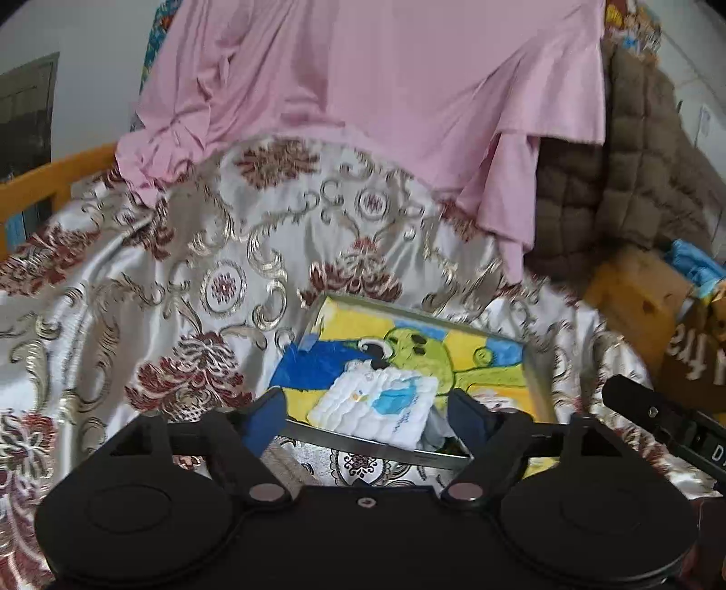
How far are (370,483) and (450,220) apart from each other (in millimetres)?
483

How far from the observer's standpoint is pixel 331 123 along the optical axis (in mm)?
682

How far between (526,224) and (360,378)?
1.698 ft

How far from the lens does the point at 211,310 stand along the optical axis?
0.43 meters

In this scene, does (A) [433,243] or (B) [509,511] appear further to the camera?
(A) [433,243]

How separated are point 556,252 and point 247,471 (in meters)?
0.76

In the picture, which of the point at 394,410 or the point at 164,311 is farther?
the point at 164,311

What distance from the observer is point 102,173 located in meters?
0.49

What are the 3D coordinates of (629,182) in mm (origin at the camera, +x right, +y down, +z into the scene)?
(514, -258, 481)

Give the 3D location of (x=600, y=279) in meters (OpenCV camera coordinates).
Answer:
(0.507, -0.075, 0.610)

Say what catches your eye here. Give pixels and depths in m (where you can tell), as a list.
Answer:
- pink garment (363, 81): 0.757 m
- brown quilted blanket (635, 172): 0.468 m
- shallow metal tray (376, 446): 0.320 m
- patterned satin bedspread (218, 253): 0.461 m
- wooden bed rail (41, 181)
- folded white quilted cloth (376, 403): 0.359 m

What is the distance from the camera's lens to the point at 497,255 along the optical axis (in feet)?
2.13

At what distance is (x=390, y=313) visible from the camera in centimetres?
54.1

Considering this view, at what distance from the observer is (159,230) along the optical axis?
0.48m

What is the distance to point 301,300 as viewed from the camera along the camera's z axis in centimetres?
51.3

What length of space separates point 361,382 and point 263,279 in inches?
8.38

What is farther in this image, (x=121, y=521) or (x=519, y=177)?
(x=519, y=177)

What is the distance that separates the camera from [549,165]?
2.127 ft
